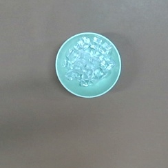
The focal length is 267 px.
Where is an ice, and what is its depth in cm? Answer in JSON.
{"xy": [89, 63], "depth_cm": 57.2}
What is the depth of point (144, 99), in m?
0.61
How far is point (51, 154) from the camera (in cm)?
64.1
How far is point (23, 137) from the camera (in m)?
0.63
